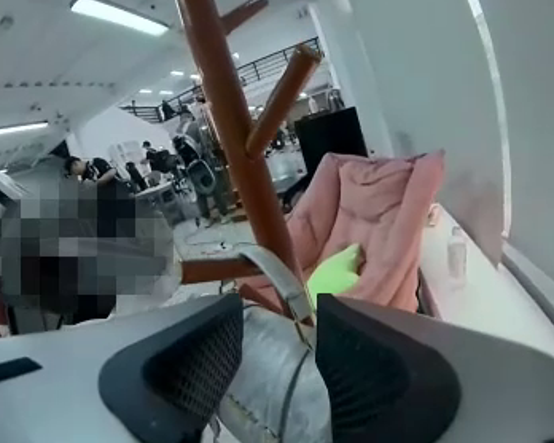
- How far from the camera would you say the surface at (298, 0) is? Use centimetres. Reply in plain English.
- The camera is separated from the surface at (298, 0) by 232.0 centimetres.
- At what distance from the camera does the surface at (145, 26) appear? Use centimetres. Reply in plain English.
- The range from the camera to the surface at (145, 26) is 173.2 centimetres.
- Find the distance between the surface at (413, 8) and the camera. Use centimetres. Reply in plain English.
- The range from the camera to the surface at (413, 8) is 58.7 centimetres.
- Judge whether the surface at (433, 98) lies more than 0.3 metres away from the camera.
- yes
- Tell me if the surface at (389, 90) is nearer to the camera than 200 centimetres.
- yes
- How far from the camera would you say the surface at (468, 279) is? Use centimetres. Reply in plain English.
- Measured from the camera, the surface at (468, 279) is 67.6 centimetres away.
